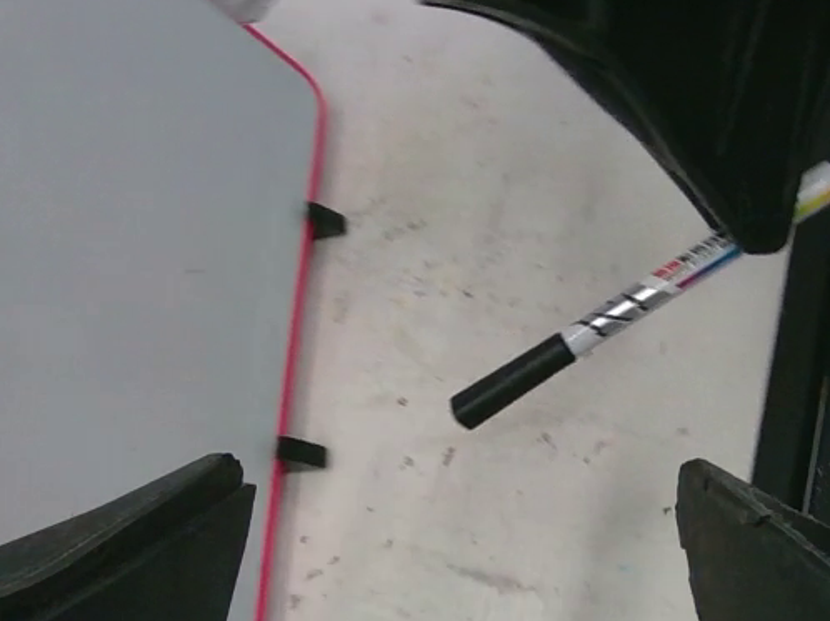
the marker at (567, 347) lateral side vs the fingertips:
right
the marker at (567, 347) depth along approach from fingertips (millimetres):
69
